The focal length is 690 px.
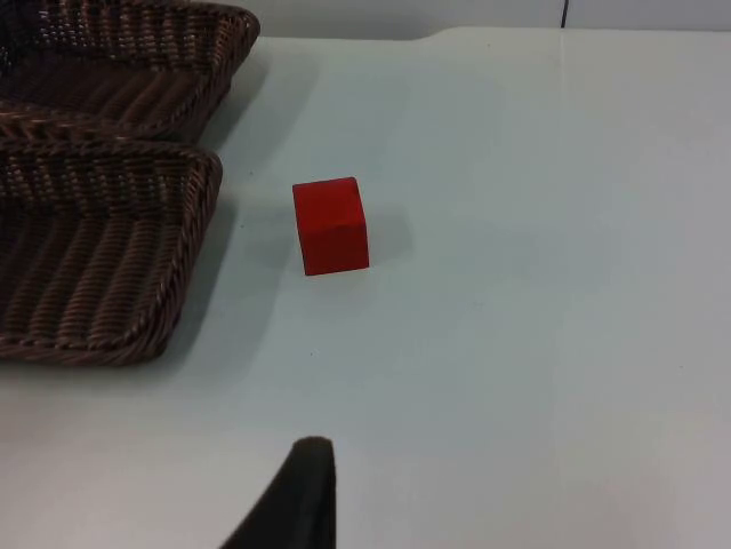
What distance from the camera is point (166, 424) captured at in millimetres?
442

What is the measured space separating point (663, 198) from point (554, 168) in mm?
87

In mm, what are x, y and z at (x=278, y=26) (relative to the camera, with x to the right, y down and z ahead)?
(-93, -291, 763)

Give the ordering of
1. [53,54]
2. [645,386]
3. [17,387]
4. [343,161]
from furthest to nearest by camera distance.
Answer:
[53,54] → [343,161] → [17,387] → [645,386]

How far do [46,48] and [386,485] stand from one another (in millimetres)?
583

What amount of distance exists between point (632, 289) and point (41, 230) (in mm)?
446

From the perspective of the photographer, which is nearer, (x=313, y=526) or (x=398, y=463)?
(x=313, y=526)

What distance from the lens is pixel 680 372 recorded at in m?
0.45

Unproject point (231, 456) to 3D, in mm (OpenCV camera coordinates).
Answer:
(-81, 99, 425)

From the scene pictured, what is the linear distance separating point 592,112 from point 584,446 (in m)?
0.34

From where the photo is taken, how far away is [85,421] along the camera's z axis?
44.8 cm

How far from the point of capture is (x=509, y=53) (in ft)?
2.28

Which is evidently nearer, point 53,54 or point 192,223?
point 192,223

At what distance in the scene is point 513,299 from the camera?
0.49 m

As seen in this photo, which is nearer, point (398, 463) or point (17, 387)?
point (398, 463)

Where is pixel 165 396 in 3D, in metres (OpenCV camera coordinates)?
(-0.130, 0.066, 0.456)

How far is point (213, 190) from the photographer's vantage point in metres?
0.49

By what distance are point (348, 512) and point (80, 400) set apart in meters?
0.20

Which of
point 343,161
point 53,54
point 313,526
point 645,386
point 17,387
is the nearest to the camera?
point 313,526

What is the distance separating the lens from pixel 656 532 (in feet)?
1.25

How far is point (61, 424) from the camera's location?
1.469 ft

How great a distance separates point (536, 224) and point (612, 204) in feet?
0.21

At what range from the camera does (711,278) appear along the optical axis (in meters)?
0.49
